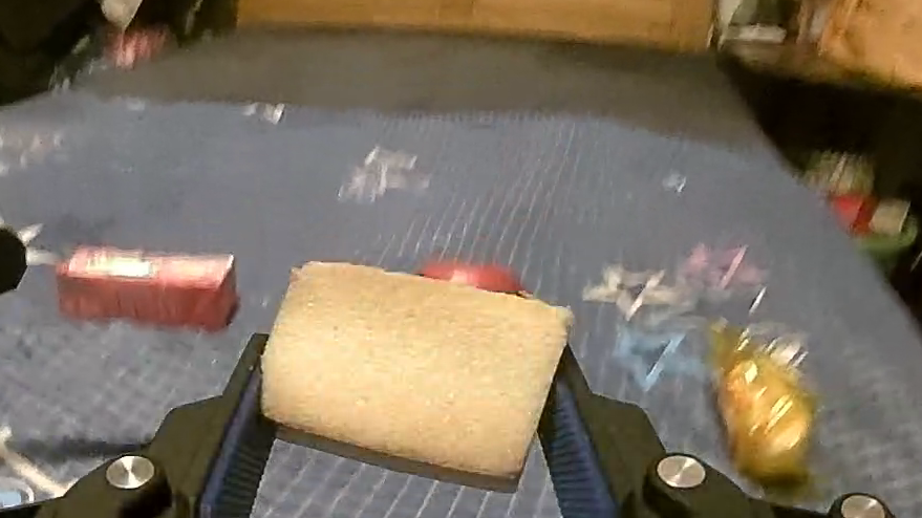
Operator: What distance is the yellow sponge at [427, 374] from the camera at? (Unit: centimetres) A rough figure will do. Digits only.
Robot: 10
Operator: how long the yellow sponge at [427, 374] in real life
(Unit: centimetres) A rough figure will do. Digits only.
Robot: 5
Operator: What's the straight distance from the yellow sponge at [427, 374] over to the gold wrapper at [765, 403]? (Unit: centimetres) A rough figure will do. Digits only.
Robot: 26
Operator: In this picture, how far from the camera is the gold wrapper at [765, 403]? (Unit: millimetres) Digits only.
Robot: 271
